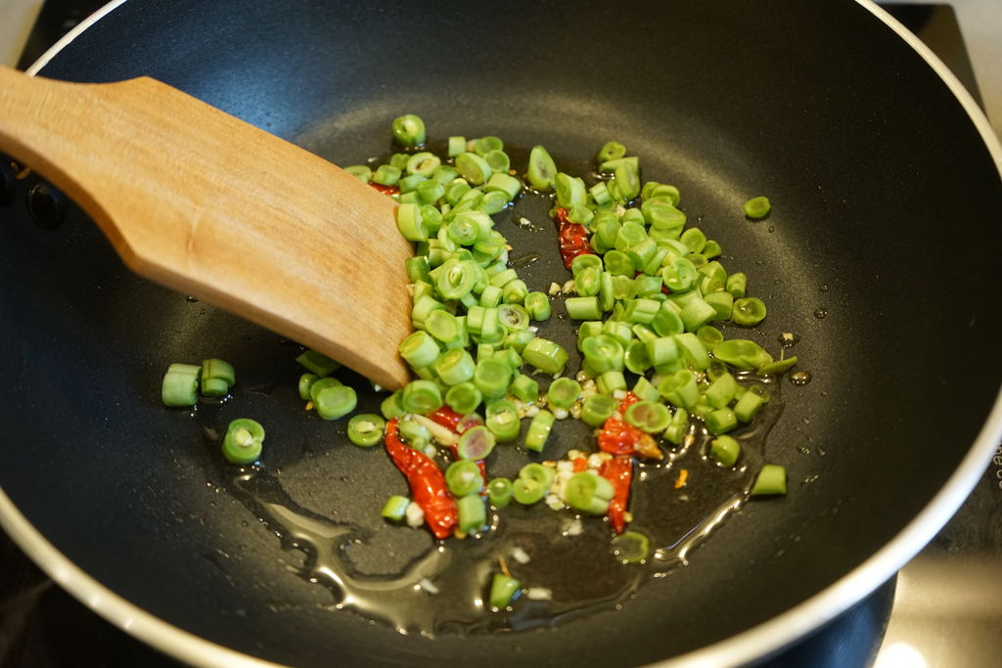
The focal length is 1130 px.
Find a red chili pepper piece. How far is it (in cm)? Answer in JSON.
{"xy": [423, 483], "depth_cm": 28.1}
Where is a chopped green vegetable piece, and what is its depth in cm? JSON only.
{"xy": [742, 353], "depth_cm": 29.6}
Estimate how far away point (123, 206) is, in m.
0.257
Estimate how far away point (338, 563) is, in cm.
27.4
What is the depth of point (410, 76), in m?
0.364
